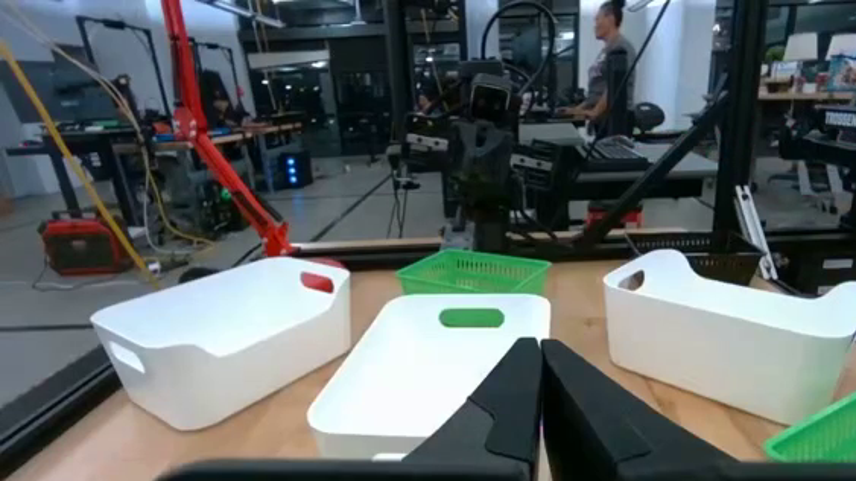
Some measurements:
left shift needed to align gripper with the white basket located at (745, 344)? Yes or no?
No
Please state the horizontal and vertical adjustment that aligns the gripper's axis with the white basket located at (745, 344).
Right by 18.0 cm / down by 11.6 cm
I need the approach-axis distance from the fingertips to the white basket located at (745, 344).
23.1 cm
